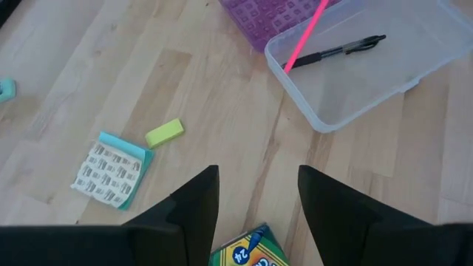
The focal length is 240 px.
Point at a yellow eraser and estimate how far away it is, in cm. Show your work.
Location: (164, 133)
Endpoints: (147, 142), (181, 124)
Span in the image = √((181 - 147)² + (142 - 124)²) = 38 px
Real span ≈ 4.9 cm
Distance from the camera = focal length · real span / span in the image = 240 · 4.9 / 38 = 30.9 cm
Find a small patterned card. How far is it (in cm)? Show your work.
Location: (111, 171)
Endpoints: (98, 200), (126, 141)
Span in the image = √((126 - 98)² + (200 - 141)²) = 65 px
Real span ≈ 7.5 cm
Distance from the camera = focal length · real span / span in the image = 240 · 7.5 / 65 = 27.7 cm
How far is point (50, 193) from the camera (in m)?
0.295
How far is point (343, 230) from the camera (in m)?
0.070
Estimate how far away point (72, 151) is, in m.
0.311
